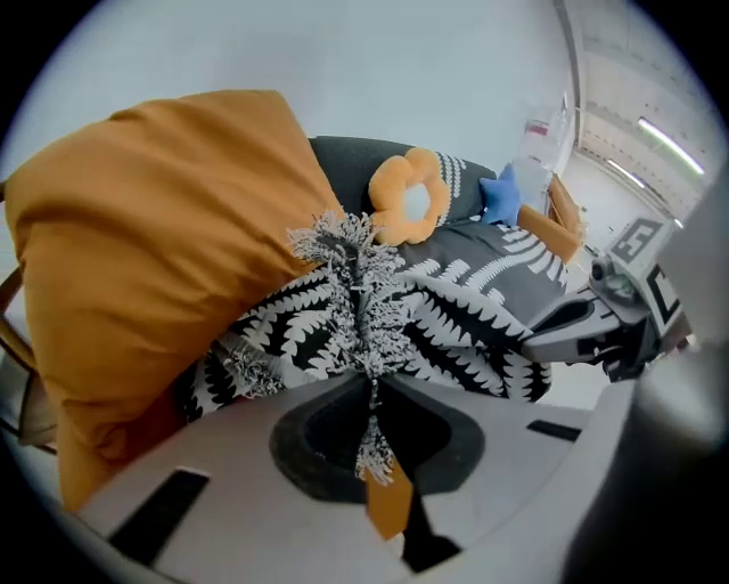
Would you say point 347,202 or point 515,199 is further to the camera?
point 515,199

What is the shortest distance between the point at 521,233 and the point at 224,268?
1.197 m

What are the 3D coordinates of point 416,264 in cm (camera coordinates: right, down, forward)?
(12.2, -6.4, 42.5)

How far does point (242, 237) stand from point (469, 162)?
3.067 ft

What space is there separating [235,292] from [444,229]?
69.0 centimetres

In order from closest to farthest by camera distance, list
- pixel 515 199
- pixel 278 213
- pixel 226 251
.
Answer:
1. pixel 226 251
2. pixel 278 213
3. pixel 515 199

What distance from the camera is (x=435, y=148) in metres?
0.554

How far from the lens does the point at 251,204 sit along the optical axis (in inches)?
6.11

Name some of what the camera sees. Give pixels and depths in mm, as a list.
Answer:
- dark grey sofa (341, 154): 348 mm

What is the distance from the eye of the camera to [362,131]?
39.0 cm

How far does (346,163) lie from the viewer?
36.2cm

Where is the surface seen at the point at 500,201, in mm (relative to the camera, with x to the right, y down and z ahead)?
(687, -458, 702)

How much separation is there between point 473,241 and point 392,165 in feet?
1.358

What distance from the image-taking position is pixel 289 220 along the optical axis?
0.201 m

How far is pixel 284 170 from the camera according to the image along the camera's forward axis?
186 mm

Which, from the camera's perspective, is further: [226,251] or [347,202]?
[347,202]

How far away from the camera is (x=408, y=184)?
410 millimetres

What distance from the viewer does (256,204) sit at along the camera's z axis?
16.1 cm
